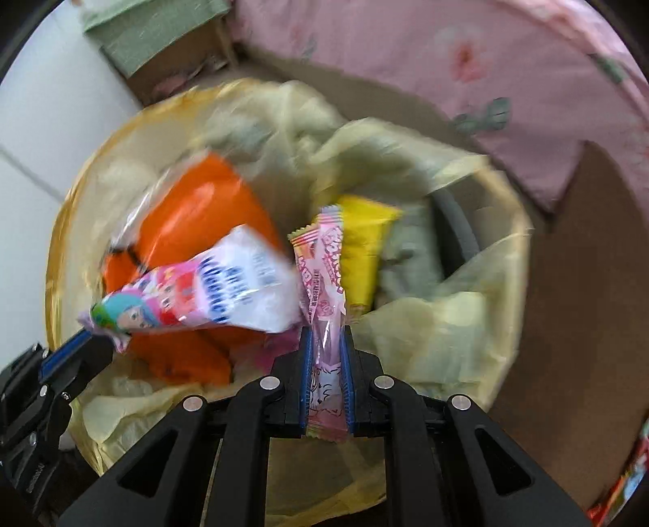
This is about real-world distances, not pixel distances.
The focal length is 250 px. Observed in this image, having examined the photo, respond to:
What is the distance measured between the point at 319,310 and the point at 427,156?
94 millimetres

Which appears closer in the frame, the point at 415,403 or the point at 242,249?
the point at 415,403

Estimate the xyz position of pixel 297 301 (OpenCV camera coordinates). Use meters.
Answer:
(-0.012, 0.013, 0.108)

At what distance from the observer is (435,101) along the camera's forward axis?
13.96 inches

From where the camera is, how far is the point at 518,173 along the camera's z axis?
0.288 meters

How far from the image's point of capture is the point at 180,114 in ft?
0.364

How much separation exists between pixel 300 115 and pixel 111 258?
13.0cm

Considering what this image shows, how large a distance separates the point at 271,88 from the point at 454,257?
0.483 ft

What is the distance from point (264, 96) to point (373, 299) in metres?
0.142

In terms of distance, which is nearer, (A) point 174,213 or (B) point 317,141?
(A) point 174,213

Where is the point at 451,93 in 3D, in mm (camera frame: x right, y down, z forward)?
(215, -306, 305)

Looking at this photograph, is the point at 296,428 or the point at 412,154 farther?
the point at 412,154

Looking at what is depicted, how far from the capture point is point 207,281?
0.296ft

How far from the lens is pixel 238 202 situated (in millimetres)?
120

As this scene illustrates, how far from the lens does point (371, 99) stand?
513mm

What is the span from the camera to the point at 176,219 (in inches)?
4.16

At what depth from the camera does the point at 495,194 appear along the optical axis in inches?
3.90
